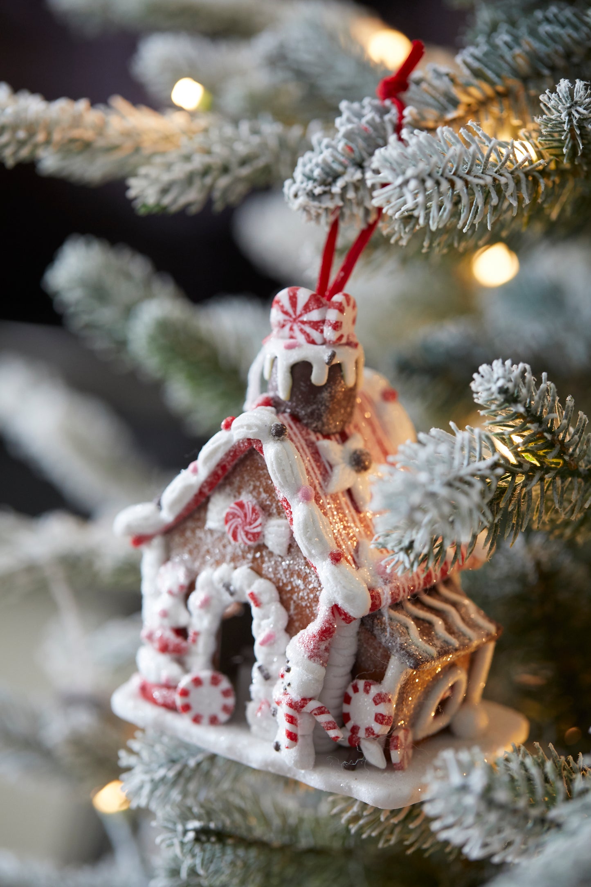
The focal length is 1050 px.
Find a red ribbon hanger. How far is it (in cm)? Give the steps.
Location: (366, 233)
Edge pixels: (327, 299), (416, 40)
Apparent size = √((416 − 327)² + (299 − 40)²) = 274 px
True size ≈ 5.8 cm
Distance from the camera = focal length × true size ÷ apparent size = 1050 × 5.8 ÷ 274 = 22.2 cm
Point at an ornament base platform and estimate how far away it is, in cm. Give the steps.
Location: (328, 764)
Edge pixels: (115, 710), (519, 742)
Apparent size = √((519 − 115)² + (742 − 710)²) = 405 px
True size ≈ 8.4 cm
Distance from the camera = focal length × true size ÷ apparent size = 1050 × 8.4 ÷ 405 = 21.8 cm
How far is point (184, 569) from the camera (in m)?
0.231
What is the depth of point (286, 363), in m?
0.217
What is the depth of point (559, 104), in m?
0.189
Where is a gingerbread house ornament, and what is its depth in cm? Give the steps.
Location: (305, 584)
Edge pixels: (273, 301), (347, 794)
Apparent size = √((347 − 273)² + (794 − 301)²) = 499 px
True size ≈ 10.3 cm
Distance from the camera = focal length × true size ÷ apparent size = 1050 × 10.3 ÷ 499 = 21.7 cm
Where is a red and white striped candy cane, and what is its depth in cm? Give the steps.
Location: (305, 708)
Edge pixels: (277, 708), (342, 734)
Apparent size = √((342 − 277)² + (734 − 708)²) = 70 px
True size ≈ 1.4 cm
Distance from the camera = focal length × true size ÷ apparent size = 1050 × 1.4 ÷ 70 = 21.0 cm
